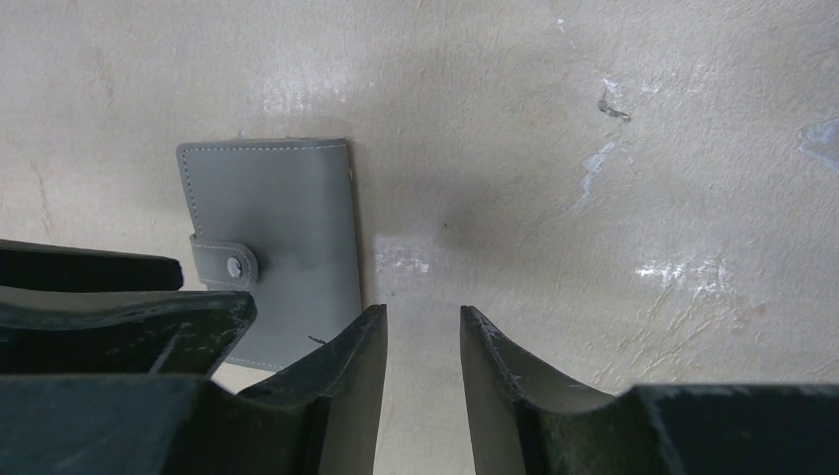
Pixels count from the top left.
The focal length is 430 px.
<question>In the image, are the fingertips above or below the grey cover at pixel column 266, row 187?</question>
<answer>below</answer>
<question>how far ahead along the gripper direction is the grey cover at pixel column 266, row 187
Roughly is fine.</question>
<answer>roughly 0.06m</answer>
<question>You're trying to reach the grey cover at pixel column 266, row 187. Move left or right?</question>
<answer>left</answer>
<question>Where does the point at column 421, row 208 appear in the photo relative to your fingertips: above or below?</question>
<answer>above</answer>
